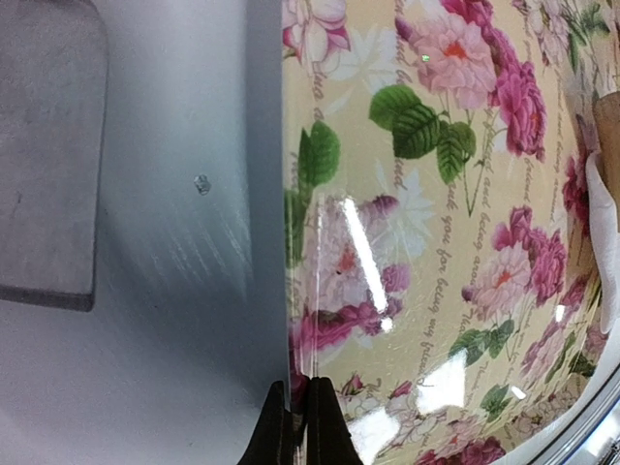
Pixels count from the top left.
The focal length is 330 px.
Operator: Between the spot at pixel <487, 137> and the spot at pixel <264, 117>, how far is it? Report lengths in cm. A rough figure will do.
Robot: About 7 cm
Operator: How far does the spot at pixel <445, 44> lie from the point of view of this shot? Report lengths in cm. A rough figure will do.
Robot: About 8 cm
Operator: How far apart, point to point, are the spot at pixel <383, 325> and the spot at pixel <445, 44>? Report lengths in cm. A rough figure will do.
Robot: About 9 cm
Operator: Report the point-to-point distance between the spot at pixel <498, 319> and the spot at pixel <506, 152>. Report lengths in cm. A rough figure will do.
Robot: About 7 cm
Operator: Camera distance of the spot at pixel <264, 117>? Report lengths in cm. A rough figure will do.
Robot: About 8 cm
